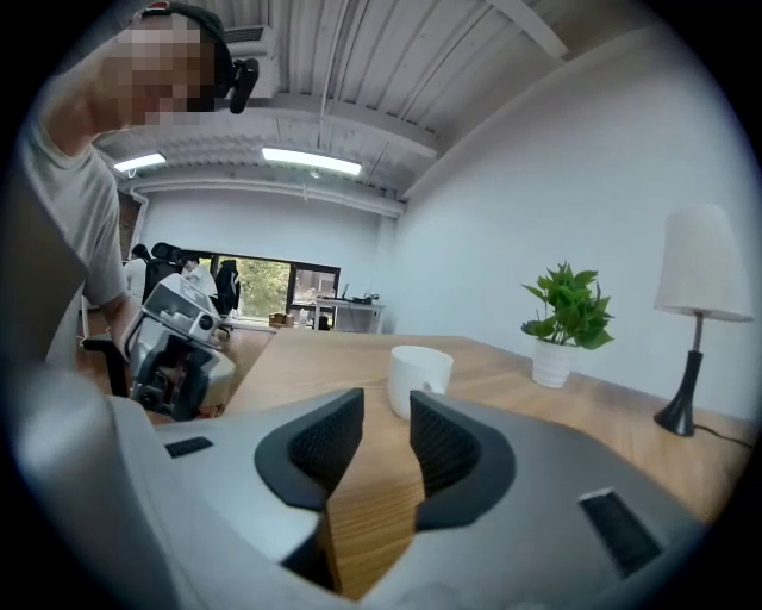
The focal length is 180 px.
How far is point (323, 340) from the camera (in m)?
0.504
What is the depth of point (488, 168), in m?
1.220
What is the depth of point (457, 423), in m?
0.064
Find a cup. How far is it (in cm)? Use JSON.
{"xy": [417, 374], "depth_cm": 18.6}
